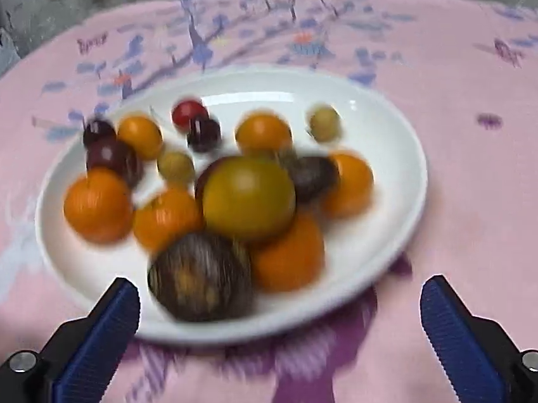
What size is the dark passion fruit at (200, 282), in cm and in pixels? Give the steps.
Actual size ≈ 3.9 cm
Opposite edges: (191, 231), (207, 322)
Size in pixels = √((207 − 191)² + (322 − 231)²) = 92 px
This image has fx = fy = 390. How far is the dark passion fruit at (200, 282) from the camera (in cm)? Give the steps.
Distance = focal length × actual size / size in pixels = 390 × 3.9 / 92 = 16.5 cm
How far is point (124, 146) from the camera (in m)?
0.254
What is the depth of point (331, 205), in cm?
21.7
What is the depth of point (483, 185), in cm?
24.6
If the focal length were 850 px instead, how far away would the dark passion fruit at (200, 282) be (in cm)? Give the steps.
Distance = focal length × actual size / size in pixels = 850 × 3.9 / 92 = 36.0 cm
